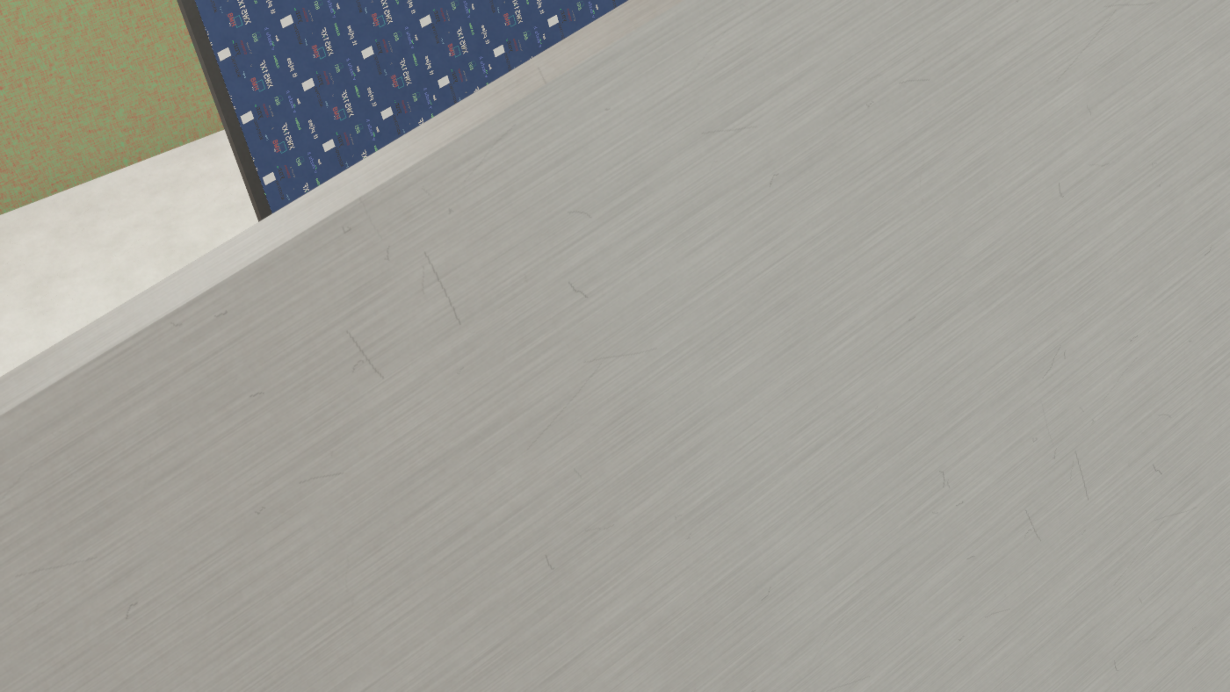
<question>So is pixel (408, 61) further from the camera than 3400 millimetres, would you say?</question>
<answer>No</answer>
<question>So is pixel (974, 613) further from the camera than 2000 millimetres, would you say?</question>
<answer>No</answer>
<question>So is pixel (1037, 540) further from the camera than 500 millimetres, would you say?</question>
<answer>Yes</answer>
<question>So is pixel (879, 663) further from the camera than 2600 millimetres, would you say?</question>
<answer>No</answer>
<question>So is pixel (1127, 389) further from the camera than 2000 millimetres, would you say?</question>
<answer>No</answer>
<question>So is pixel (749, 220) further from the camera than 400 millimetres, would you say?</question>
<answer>Yes</answer>
